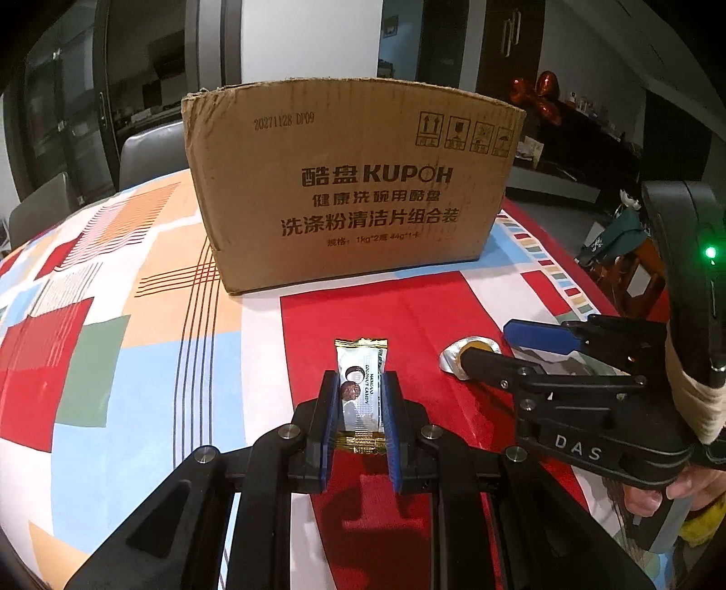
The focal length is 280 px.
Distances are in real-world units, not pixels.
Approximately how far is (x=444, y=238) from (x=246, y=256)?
15.5 centimetres

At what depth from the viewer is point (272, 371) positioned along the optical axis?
0.165 m

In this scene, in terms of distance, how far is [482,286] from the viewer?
0.230m

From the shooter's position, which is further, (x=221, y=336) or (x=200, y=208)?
(x=221, y=336)

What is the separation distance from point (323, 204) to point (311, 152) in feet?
0.121

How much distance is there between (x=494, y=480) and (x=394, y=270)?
19.2 centimetres

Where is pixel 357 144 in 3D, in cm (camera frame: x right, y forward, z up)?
(-0.1, 14.3, 9.6)

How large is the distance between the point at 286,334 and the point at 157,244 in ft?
0.713

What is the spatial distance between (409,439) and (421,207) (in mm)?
161

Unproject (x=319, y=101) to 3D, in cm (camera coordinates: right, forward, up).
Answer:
(-2.2, 11.8, 11.0)

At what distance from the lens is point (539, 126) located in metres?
1.717

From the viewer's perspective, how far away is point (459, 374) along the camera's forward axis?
16.3cm

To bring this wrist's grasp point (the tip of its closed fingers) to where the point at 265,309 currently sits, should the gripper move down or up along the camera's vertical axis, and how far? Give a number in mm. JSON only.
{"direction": "up", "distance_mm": 34}

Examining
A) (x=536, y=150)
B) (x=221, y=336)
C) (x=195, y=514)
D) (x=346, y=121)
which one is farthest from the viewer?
(x=536, y=150)

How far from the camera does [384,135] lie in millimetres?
142

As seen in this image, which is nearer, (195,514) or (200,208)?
(195,514)

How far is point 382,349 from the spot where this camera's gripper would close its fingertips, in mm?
19

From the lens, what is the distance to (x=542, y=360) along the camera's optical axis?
179mm

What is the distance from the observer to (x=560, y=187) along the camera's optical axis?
202.9cm

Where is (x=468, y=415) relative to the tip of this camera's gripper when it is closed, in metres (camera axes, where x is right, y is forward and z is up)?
(0.066, 0.020, -0.030)

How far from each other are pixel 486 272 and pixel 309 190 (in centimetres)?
17.8

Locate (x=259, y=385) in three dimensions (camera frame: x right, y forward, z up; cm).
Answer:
(-6.1, 15.7, -4.6)

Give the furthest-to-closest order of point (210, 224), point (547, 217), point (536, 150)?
1. point (547, 217)
2. point (536, 150)
3. point (210, 224)

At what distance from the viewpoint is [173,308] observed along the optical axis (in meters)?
0.192

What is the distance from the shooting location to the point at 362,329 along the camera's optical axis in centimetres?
19.2

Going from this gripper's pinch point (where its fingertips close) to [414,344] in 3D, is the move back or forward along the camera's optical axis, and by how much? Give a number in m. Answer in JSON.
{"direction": "forward", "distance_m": 0.055}
